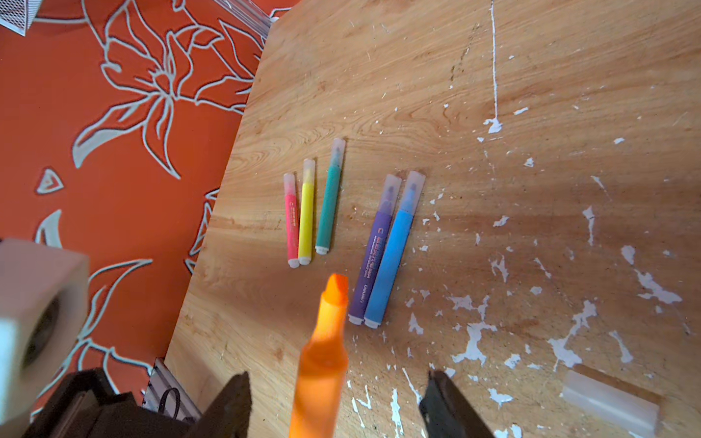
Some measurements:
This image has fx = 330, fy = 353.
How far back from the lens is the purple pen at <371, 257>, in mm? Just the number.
310
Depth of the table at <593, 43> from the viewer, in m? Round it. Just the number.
0.23
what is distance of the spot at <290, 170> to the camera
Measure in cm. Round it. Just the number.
49
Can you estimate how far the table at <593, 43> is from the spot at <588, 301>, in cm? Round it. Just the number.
17
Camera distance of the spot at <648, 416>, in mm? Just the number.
166
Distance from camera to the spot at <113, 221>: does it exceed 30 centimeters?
yes
